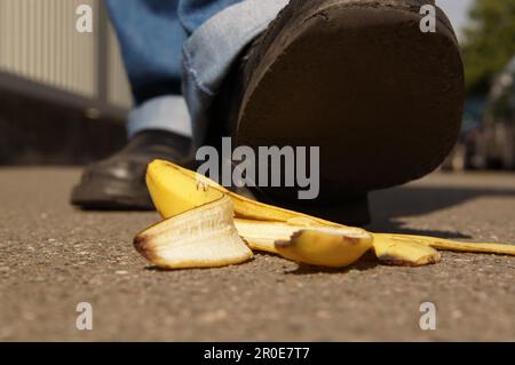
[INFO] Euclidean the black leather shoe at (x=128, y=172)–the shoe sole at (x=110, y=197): 0.05m
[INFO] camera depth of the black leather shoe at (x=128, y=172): 1.40m
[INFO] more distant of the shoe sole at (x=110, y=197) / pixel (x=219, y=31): The shoe sole at (x=110, y=197)
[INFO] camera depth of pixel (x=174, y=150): 1.44m
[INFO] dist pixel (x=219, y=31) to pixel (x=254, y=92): 0.13m
